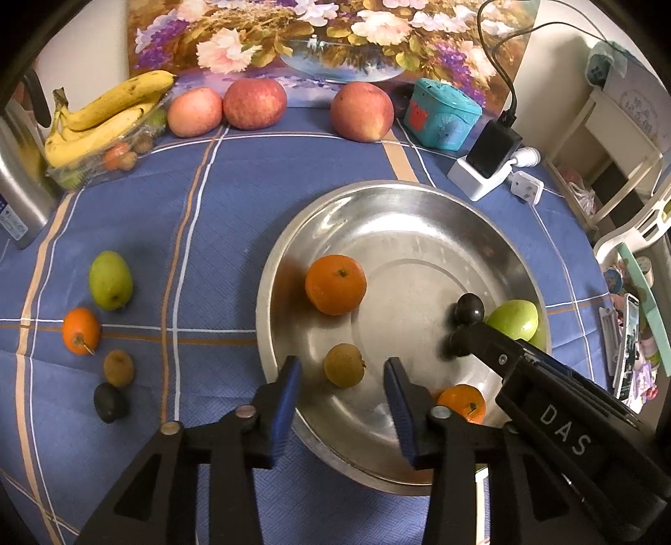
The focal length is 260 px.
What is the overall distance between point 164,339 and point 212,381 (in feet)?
0.156

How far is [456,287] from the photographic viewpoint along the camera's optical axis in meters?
0.205

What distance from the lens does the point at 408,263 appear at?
0.672ft

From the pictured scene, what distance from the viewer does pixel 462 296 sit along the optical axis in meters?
0.187

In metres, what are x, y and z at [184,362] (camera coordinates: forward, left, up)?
(0.146, 0.104, -0.045)

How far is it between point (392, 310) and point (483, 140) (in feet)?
0.711

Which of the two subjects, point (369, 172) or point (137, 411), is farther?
point (369, 172)

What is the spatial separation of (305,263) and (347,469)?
0.131 m

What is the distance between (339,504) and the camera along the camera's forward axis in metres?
0.125

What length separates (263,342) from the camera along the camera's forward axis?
130 mm

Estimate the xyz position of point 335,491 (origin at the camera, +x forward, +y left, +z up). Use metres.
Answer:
(0.128, 0.003, -0.125)

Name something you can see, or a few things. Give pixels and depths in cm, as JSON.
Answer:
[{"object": "pan", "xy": [420, 197], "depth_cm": 20.5}, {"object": "longan", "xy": [344, 365], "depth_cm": 14.6}]

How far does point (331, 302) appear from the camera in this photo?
15.5 centimetres

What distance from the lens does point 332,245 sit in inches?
7.51

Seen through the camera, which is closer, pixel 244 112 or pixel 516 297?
pixel 516 297

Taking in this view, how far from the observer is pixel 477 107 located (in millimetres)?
231

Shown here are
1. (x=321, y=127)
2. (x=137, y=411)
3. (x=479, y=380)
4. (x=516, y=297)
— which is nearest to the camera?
(x=137, y=411)

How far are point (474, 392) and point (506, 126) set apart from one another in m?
0.265
